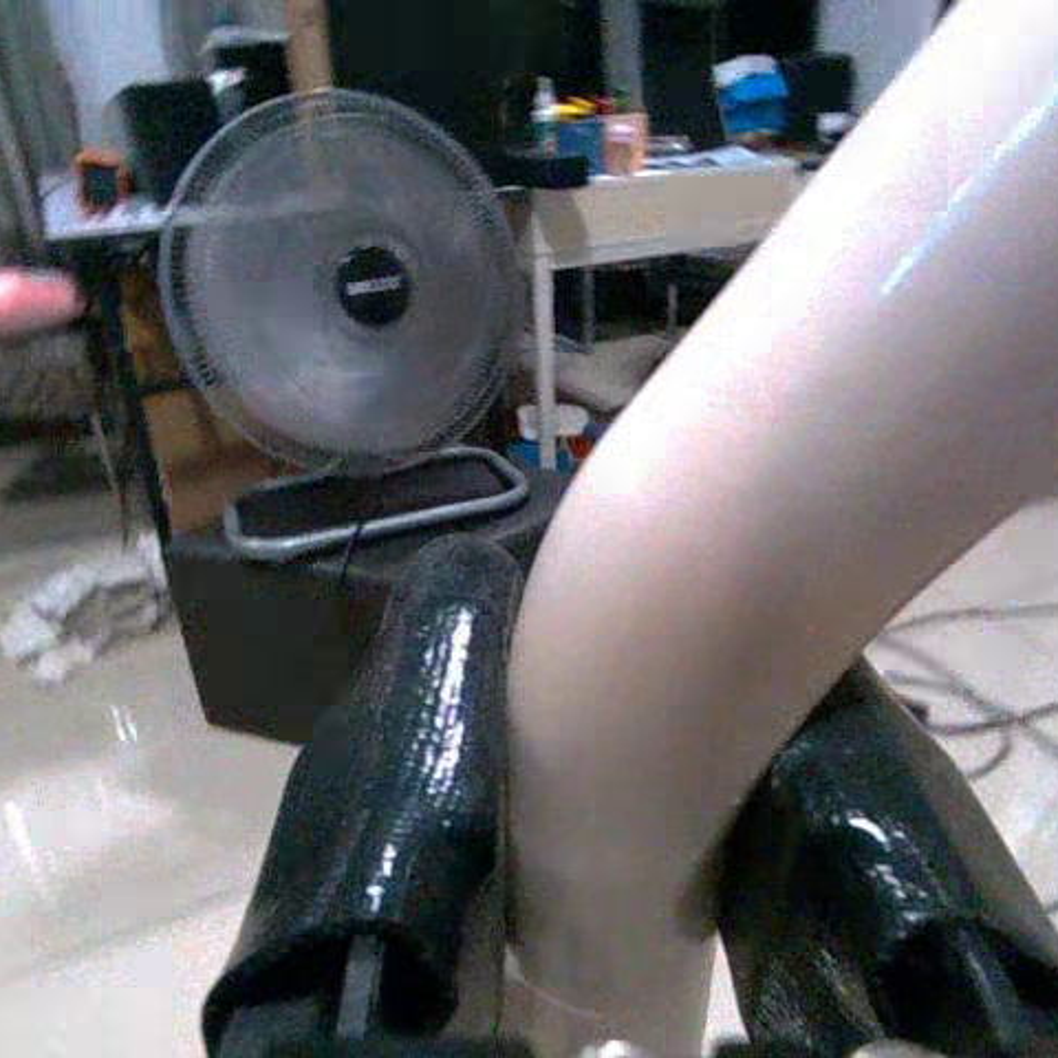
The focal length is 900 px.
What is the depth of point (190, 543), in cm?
108.6
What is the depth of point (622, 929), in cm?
6.9
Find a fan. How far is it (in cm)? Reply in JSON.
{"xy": [336, 270], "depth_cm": 98.4}
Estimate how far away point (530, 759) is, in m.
0.07
